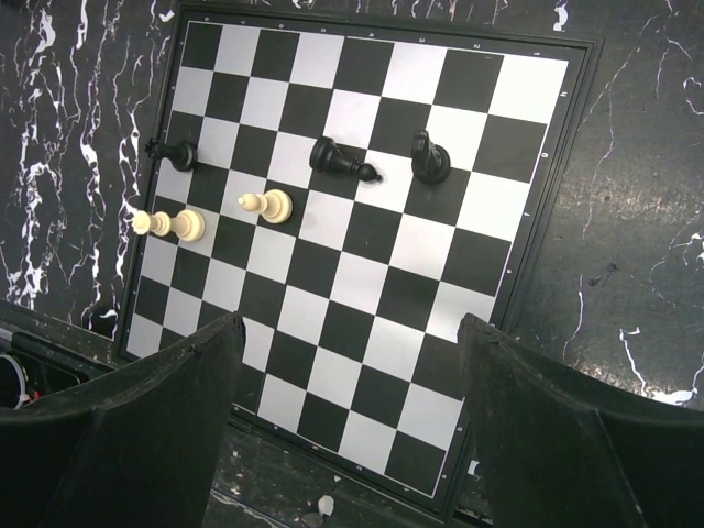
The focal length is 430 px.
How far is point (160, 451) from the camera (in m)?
0.09
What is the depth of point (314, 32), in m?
0.30
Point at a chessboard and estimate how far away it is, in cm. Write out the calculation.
Location: (353, 292)
Edge pixels: (302, 447), (383, 27)
Span in pixels = sqrt((383 - 302)**2 + (447 - 27)**2) = 428 px
Actual span ~ 30.1 cm
Depth = focal length * actual span / span in pixels = 430 * 30.1 / 428 = 30.2 cm
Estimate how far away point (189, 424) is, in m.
0.10
